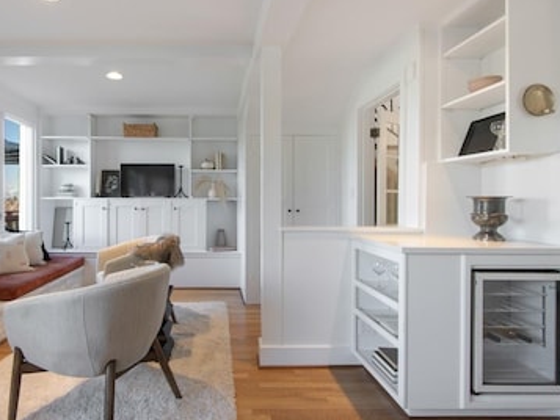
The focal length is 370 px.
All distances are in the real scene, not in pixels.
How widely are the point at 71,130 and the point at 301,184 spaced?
10.4ft

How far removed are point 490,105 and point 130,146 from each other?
12.9 ft

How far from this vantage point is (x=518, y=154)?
2203mm

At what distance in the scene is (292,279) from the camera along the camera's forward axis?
8.46ft

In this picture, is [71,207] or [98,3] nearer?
[98,3]

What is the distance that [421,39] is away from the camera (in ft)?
8.78

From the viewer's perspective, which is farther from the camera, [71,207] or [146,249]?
[71,207]

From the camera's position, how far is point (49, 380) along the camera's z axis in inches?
80.1

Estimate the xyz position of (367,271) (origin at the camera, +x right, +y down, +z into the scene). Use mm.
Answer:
(518, 397, 2531)

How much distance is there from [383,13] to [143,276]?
7.21 ft

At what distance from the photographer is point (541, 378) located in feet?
7.19

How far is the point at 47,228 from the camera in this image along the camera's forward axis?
172 inches

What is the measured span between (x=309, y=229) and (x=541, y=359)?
1.37 metres

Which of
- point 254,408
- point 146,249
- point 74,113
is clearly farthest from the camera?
point 74,113

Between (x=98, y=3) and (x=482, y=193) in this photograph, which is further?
(x=482, y=193)

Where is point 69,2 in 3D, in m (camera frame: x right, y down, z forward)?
(-1.29, -1.27, 2.00)

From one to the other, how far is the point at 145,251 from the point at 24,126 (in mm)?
2953

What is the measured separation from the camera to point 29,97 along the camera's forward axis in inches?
151

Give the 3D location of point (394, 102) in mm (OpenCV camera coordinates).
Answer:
(1071, -1088, 3961)

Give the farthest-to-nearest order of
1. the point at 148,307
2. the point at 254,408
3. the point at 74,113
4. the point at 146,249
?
the point at 74,113 → the point at 146,249 → the point at 254,408 → the point at 148,307

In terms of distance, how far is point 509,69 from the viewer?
2.14 m

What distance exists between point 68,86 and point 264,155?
2.55 m

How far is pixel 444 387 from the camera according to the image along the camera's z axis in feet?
6.74
